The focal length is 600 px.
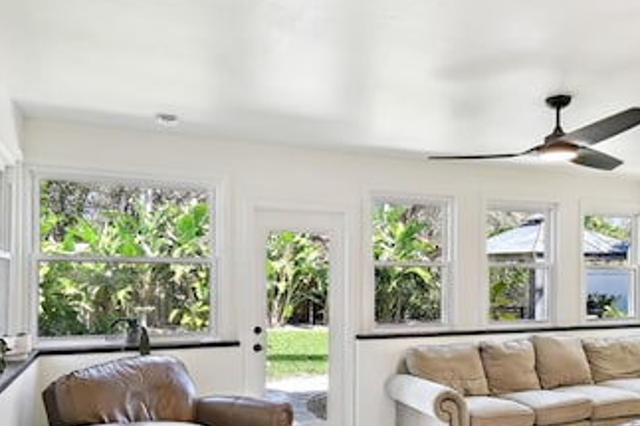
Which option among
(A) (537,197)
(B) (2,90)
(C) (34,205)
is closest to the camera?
(B) (2,90)

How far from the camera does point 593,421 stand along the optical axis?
4.40 meters

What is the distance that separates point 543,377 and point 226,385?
2.69 meters

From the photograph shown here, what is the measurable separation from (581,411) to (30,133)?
175 inches

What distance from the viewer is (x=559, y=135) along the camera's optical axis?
3175mm

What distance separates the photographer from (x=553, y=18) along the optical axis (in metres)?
2.47

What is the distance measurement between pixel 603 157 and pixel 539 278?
255 cm

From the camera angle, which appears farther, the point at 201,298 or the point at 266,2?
the point at 201,298

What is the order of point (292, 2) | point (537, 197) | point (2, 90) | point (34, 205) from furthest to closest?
point (537, 197) → point (34, 205) → point (2, 90) → point (292, 2)

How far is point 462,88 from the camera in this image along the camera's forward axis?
11.0 ft

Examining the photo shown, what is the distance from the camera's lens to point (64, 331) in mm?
4299

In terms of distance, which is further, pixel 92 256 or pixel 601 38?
pixel 92 256

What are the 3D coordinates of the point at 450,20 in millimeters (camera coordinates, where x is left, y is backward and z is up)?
(-549, -2544, 780)

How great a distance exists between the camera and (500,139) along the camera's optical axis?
444cm

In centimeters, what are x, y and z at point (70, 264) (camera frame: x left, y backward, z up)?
(173, -436, -38)

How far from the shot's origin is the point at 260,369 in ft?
15.2

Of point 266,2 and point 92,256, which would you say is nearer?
point 266,2

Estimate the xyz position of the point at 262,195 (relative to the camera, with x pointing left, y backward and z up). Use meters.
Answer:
(0.43, -4.76, 0.12)

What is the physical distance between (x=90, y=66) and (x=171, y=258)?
1.69 metres

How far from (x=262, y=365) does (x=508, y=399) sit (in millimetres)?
1948

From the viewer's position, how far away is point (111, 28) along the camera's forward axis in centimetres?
279

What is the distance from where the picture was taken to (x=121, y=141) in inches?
176

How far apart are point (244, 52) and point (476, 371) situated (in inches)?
123
